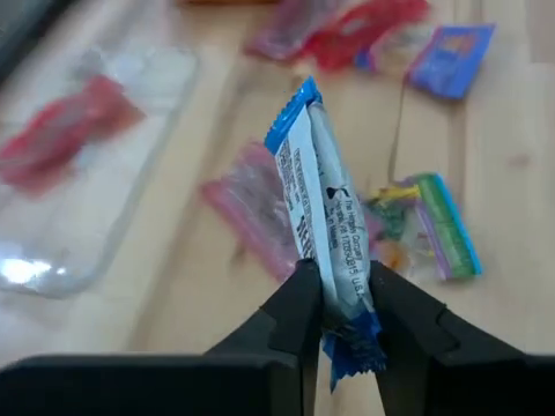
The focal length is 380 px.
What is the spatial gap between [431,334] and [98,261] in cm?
23.0

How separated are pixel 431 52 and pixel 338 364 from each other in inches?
10.07

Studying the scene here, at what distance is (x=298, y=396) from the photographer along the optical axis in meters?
0.05

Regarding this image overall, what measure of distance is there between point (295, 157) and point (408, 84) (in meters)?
0.19

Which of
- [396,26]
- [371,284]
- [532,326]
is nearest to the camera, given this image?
[371,284]

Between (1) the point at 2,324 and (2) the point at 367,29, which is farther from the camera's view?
(2) the point at 367,29

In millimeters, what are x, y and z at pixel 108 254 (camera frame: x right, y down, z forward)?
(-107, 30, 246)

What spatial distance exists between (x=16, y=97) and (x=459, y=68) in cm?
37.4

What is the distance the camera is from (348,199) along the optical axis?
101mm

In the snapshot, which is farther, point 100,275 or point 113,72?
point 113,72

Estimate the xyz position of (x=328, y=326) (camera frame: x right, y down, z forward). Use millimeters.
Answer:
(13, 29, 90)

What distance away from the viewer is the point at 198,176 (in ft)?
0.87

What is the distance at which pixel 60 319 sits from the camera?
0.752 feet

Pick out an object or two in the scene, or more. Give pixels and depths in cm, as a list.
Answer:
- blue-and-white sweet (322, 225): 10.0 cm

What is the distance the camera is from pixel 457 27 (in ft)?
0.91

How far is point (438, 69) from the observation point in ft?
0.85

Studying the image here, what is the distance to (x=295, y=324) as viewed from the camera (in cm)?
6.8

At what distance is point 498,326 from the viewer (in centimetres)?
17.5
